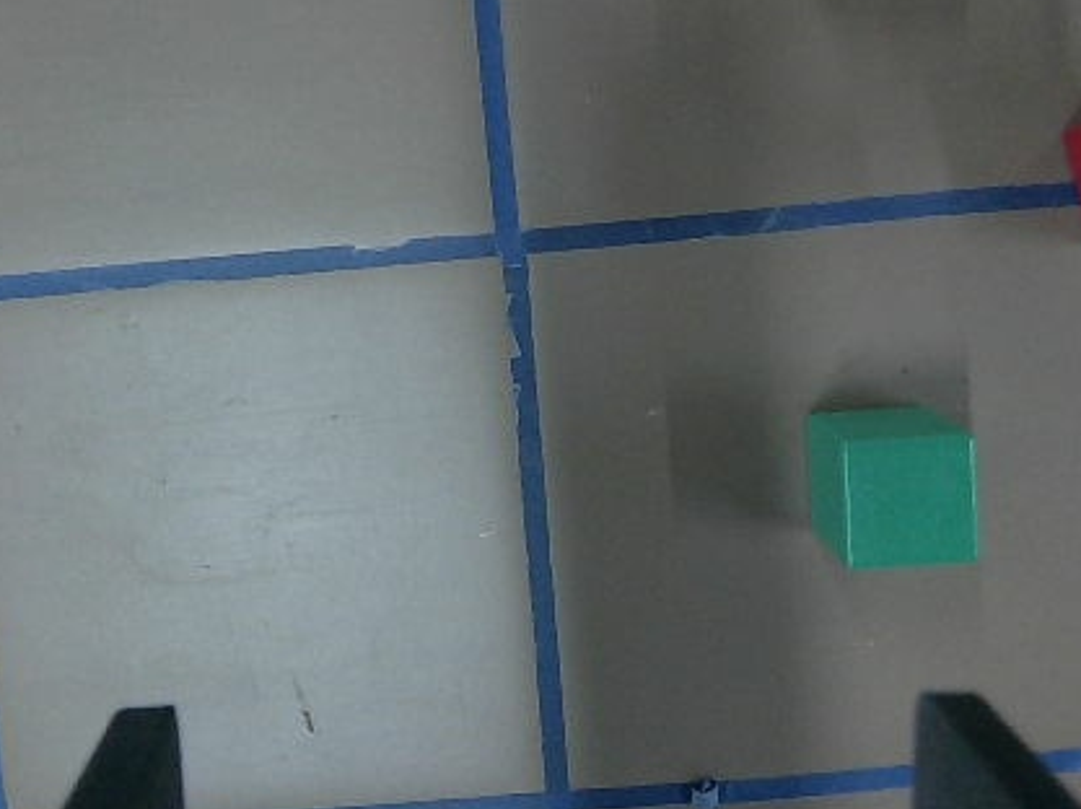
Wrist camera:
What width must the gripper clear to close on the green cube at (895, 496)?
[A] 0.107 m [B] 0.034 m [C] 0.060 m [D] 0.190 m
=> C
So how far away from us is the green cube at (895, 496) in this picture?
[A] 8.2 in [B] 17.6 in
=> B
